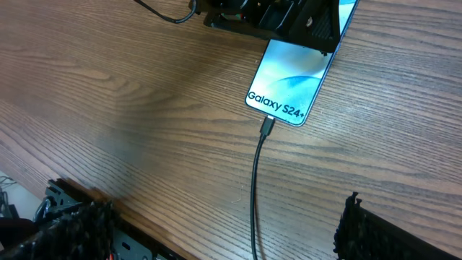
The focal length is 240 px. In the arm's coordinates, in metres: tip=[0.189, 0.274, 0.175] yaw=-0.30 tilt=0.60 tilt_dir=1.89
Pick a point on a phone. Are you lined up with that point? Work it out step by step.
Phone: at (294, 66)
Spot straight below the gripper: (289, 167)
Error right in the picture ≈ 0.006 m
Error up in the picture ≈ 0.115 m
Picture right, in the arm's axes = (cos(yaw), sin(yaw)) = (cos(-0.30), sin(-0.30)) = (0.955, -0.296)
Picture up, in the arm's axes = (-sin(yaw), cos(yaw)) = (0.296, 0.955)
Move = error right * picture right + error up * picture up = 0.006 * (0.955, -0.296) + 0.115 * (0.296, 0.955) = (0.040, 0.108) m
New position = tip + move = (0.189, 0.274) + (0.040, 0.108) = (0.229, 0.382) m
Distance to move = sqrt(0.040^2 + 0.108^2) = 0.115 m
Lined up (within 0.02 m)? 0.115 >= 0.02, so no
